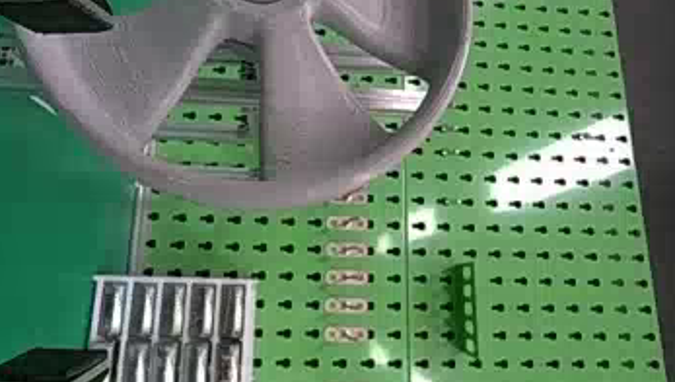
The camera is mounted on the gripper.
Is the wheel at (x=292, y=110) nearer the camera than pixel (x=477, y=59) is? yes
Is pixel (x=615, y=73) nearer the camera than pixel (x=403, y=240) is? no
Is pixel (x=664, y=151) nearer the camera than pixel (x=405, y=373) is? no
Is pixel (x=428, y=303) nearer the camera than pixel (x=611, y=2) is? yes
Can you estimate how far pixel (x=403, y=240) is from the wheel at (x=292, y=110)? Answer in a sentence. It comes to 58.4 cm.
